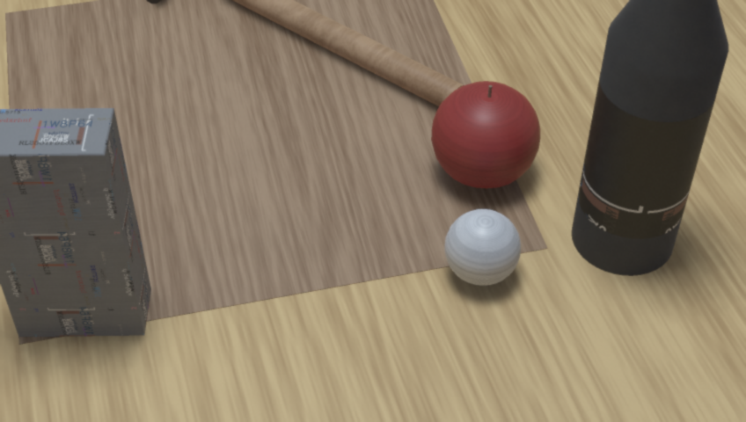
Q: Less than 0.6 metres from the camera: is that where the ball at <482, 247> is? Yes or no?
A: No.
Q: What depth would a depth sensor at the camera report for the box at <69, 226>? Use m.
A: 0.735 metres.
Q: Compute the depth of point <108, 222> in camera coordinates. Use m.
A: 0.734 metres.
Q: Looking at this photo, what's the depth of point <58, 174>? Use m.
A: 0.703 metres.
